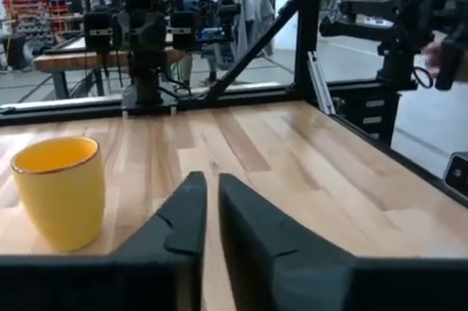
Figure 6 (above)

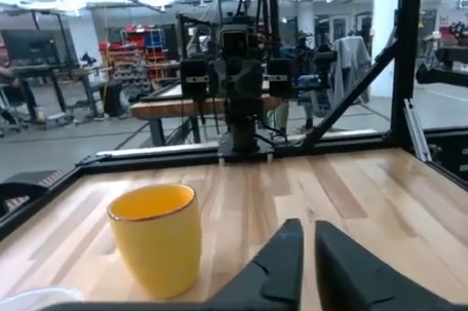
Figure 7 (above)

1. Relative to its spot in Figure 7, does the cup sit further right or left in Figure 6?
left
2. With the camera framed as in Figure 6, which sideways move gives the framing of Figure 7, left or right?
left
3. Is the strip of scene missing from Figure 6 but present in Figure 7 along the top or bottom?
top
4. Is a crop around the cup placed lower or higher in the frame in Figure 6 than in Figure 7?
higher
